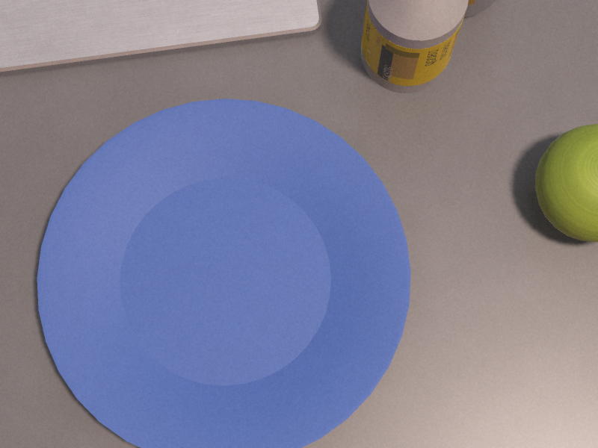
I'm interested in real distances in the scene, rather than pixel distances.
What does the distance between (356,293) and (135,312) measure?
148 mm

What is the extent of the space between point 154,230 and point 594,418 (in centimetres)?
31.9

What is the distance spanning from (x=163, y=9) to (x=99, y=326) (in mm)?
229

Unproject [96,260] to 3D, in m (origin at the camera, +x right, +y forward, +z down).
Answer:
(-0.136, 0.752, 0.025)

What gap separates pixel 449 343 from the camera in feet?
2.45

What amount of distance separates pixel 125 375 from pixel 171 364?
0.03 metres

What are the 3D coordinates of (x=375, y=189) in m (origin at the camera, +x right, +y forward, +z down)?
(0.052, 0.755, -0.023)

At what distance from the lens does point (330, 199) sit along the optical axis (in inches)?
29.95

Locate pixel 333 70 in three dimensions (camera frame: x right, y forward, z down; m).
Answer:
(0.024, 0.793, -0.109)

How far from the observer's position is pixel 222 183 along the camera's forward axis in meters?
0.77

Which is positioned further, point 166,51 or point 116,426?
point 166,51

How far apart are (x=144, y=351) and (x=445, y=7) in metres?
0.30

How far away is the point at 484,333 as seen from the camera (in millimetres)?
749

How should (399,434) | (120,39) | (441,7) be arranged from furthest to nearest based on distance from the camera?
(120,39), (399,434), (441,7)

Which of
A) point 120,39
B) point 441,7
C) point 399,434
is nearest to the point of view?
point 441,7

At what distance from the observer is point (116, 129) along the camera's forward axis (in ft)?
2.57

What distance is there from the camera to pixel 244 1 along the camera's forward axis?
31.21 inches

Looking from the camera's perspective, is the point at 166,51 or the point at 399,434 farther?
the point at 166,51

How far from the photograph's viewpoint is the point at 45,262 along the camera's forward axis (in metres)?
0.74

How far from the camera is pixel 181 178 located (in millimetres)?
769

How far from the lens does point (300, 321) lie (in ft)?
2.45

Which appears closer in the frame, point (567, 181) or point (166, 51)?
point (567, 181)

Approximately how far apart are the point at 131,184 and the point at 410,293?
20.3 centimetres
